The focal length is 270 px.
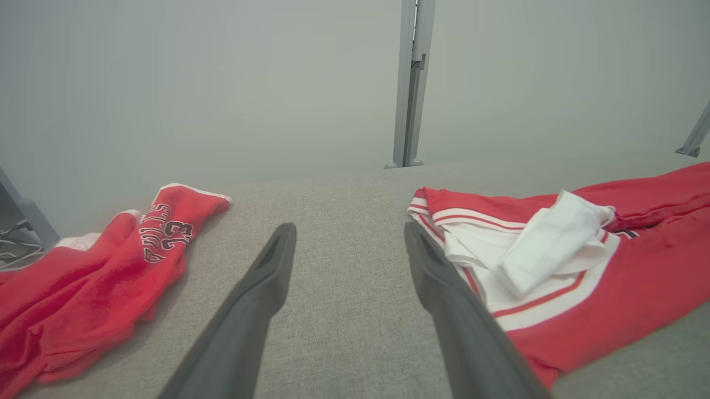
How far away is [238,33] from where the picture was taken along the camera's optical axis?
0.54 meters

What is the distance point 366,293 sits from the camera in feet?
0.68

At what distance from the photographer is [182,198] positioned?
0.882ft

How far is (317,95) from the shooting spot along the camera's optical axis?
2.063 ft

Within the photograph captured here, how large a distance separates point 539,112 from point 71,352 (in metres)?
0.96

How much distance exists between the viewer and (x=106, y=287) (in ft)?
0.58

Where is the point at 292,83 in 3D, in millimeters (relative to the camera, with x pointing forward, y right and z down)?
(607, -142, -289)

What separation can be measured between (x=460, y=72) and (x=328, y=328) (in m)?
0.69

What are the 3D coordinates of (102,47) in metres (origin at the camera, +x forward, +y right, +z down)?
(0.510, -0.501, -0.328)

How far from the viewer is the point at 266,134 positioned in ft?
2.16

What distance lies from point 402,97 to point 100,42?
0.64 meters

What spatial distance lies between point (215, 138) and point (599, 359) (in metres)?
0.73

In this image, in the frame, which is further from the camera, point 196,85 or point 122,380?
point 196,85

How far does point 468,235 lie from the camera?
0.746ft

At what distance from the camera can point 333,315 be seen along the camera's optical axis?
19.3 centimetres

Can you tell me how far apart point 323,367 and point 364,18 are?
25.31 inches

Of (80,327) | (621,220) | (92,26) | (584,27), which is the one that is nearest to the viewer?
(80,327)

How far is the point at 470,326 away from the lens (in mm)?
64

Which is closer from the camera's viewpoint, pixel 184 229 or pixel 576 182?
pixel 184 229

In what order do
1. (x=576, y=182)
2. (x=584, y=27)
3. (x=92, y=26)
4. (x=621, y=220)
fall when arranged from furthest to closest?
(x=584, y=27) → (x=92, y=26) → (x=576, y=182) → (x=621, y=220)

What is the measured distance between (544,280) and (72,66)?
0.85 metres

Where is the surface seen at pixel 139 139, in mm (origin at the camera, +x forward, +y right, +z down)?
(614, -498, -168)

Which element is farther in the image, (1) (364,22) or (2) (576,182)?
(1) (364,22)
